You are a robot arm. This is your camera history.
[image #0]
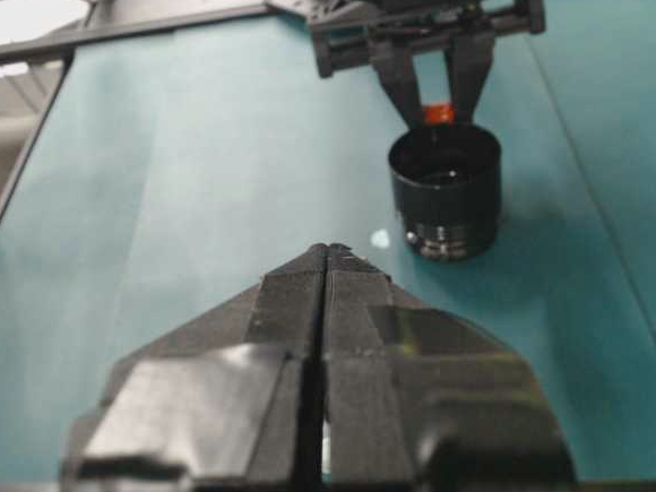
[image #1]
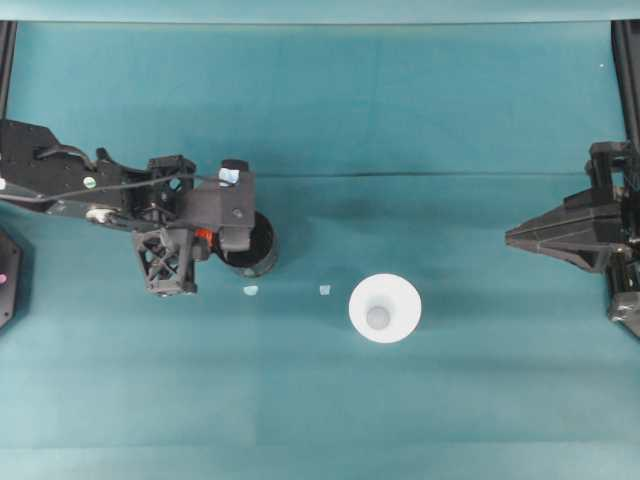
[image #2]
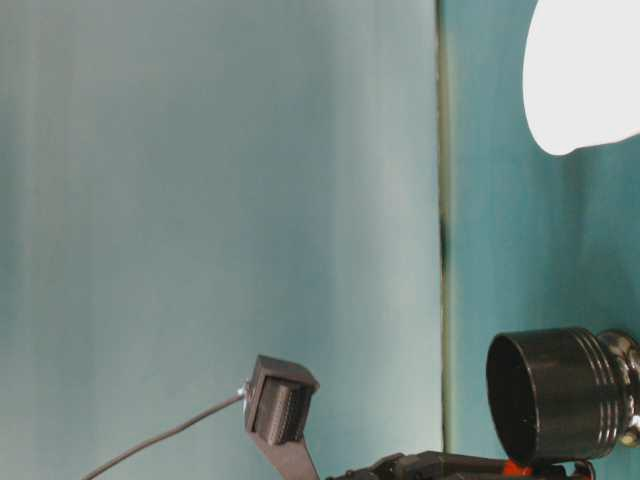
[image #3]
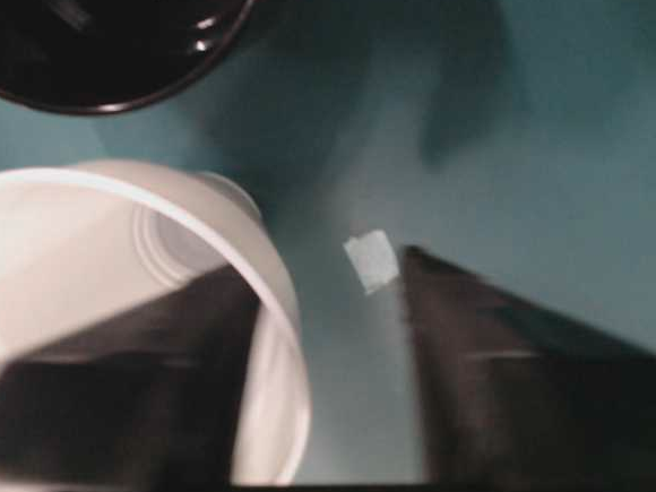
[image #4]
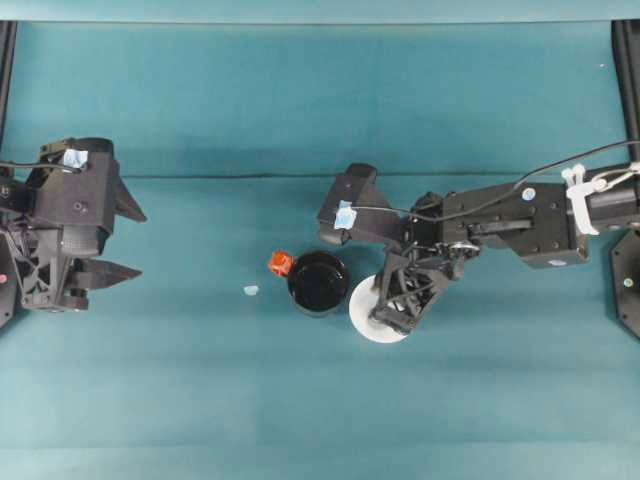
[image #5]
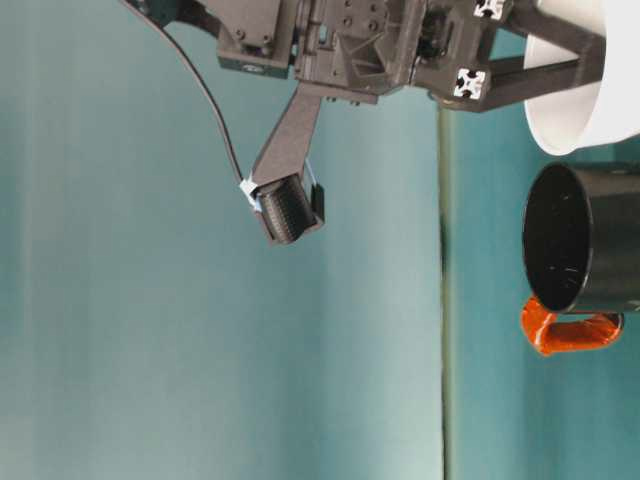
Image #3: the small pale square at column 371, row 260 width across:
13 mm
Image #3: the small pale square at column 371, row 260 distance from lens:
201 mm
